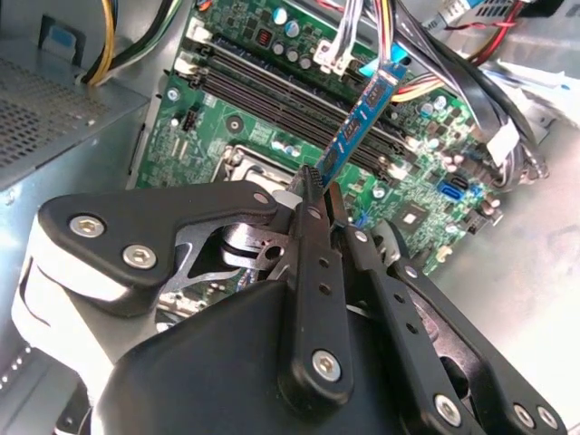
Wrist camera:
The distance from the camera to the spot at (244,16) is 21.0cm.
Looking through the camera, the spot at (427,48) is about 16.2cm away.
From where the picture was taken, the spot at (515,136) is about 17.5cm away.
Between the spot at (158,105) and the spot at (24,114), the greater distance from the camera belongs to the spot at (158,105).
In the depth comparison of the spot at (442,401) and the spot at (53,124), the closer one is the spot at (442,401).
